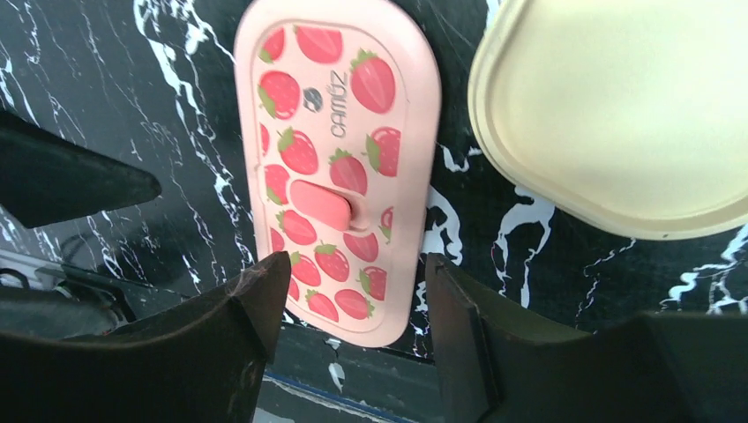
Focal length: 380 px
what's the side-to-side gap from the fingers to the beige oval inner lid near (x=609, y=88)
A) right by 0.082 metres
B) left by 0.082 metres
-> A
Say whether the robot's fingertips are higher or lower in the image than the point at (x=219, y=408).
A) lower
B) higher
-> B
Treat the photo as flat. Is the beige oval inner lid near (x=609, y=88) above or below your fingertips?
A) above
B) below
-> A
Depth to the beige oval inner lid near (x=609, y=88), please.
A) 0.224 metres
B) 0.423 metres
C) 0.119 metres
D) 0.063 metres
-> C
